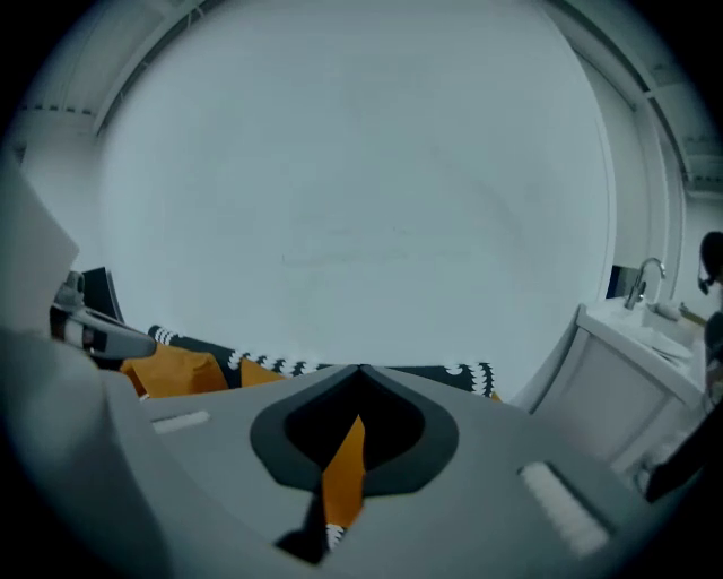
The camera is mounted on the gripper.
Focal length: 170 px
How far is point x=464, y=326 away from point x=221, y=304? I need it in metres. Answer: 0.683
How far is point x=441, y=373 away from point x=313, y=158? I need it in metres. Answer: 0.581
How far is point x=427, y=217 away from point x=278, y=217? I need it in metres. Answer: 0.322
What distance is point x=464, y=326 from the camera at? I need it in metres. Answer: 0.374
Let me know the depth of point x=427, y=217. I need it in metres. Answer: 0.318
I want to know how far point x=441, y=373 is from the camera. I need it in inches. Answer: 15.0
